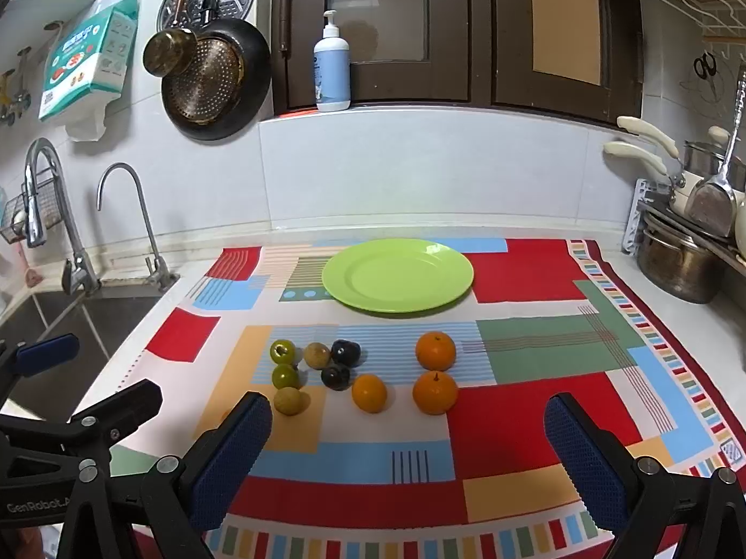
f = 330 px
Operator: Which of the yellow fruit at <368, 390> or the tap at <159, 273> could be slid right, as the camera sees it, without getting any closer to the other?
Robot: the yellow fruit
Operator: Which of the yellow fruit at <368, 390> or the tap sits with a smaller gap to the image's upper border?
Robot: the tap
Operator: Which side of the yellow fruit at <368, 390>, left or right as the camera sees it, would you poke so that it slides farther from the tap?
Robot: left
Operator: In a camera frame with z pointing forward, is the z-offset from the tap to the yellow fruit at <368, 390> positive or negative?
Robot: negative
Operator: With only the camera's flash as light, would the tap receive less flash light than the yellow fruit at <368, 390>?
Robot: yes
